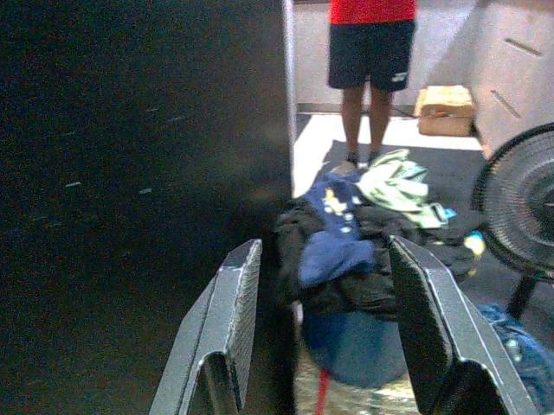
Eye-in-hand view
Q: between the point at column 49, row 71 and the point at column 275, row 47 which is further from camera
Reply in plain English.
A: The point at column 275, row 47 is more distant.
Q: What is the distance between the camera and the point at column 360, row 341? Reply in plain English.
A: The point at column 360, row 341 sits about 59.4 centimetres away.
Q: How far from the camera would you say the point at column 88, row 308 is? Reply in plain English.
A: It's roughly 20.8 centimetres from the lens.
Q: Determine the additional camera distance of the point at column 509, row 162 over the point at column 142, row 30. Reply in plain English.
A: The point at column 509, row 162 is 52.0 centimetres farther back.
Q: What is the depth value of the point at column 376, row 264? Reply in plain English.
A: 50.2 centimetres.
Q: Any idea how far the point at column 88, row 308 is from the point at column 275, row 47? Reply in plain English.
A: Close to 45.4 centimetres.
